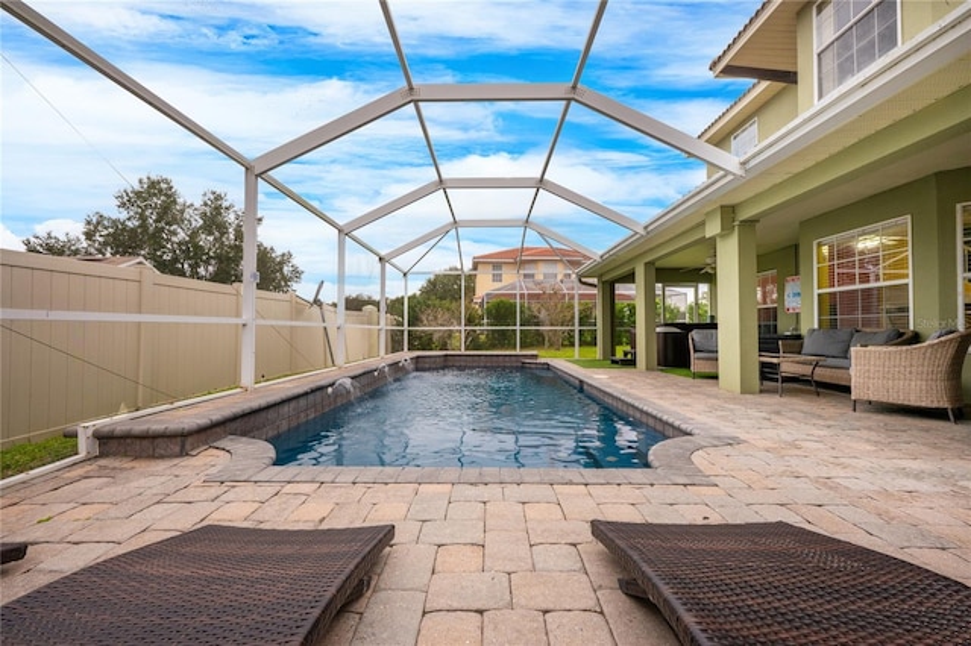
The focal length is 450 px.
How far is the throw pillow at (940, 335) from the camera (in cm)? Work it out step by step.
Edges: (927, 339), (956, 329)
Actual size: about 33.3 cm
Size in pixels = sqrt((956 - 927)^2 + (339 - 329)^2) = 31 px
Distance from the camera = focal length * actual size / size in pixels = 450 * 33.3 / 31 = 483.4 cm
